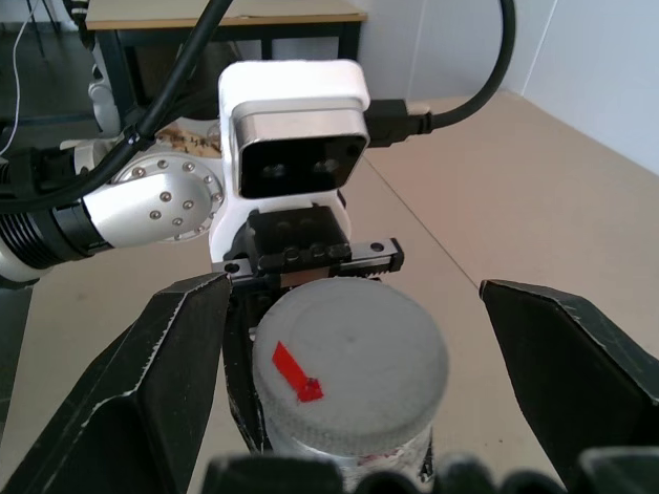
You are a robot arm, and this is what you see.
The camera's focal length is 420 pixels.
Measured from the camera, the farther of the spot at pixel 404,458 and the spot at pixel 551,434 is the spot at pixel 404,458.
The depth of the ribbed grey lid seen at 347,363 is 100 mm.
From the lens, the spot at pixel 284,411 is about 92 mm away.
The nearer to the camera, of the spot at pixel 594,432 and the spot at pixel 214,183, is the spot at pixel 594,432.
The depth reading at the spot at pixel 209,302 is 86 mm.
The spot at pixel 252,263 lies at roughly 152 mm from the camera.
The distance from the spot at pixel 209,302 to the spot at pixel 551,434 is 70 mm.
